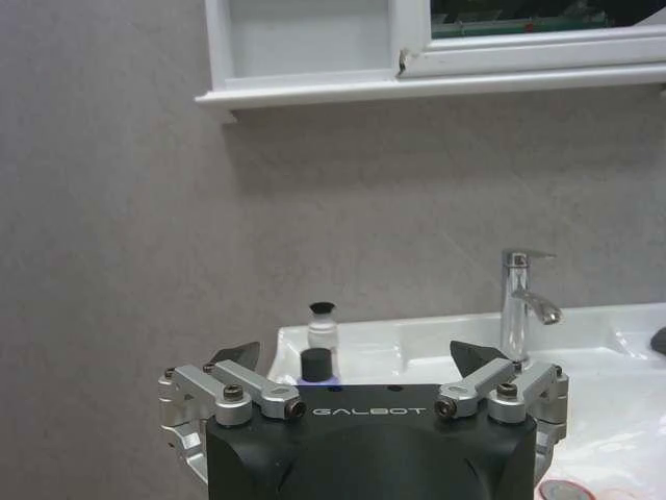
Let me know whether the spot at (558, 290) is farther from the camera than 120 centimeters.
no
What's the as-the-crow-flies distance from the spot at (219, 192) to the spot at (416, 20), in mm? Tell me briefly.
Going straight from the spot at (219, 192) to the spot at (416, 20) covers 412 millimeters.
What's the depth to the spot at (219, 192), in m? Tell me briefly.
The distance from the camera to the spot at (219, 192) is 0.706 meters.
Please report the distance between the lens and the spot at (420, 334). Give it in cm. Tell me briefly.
The estimated depth of the spot at (420, 334) from the camera is 71.1 centimeters.
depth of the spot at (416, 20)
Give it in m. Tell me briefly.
The spot at (416, 20) sits 0.594 meters from the camera.
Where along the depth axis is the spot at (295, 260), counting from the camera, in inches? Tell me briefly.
The camera sees the spot at (295, 260) at a depth of 28.3 inches.
